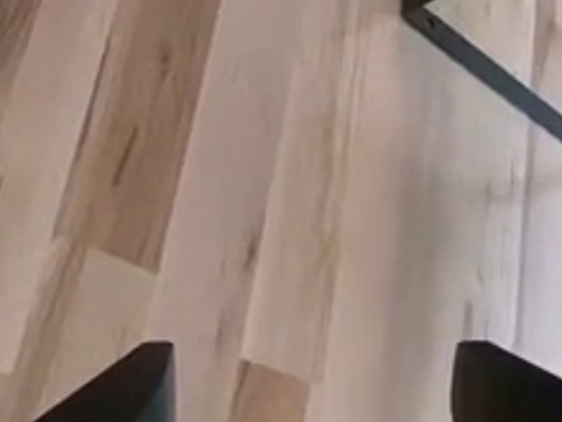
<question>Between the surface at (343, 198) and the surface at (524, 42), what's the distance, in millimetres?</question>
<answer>204 millimetres</answer>
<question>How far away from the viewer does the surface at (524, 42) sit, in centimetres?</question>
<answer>51.2 centimetres</answer>
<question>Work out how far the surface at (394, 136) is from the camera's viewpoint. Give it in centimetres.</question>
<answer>41.2 centimetres</answer>
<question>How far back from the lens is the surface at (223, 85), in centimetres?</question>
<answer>34.3 centimetres</answer>
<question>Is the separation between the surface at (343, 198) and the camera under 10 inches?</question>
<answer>no</answer>
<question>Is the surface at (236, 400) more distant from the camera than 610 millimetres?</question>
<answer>no</answer>
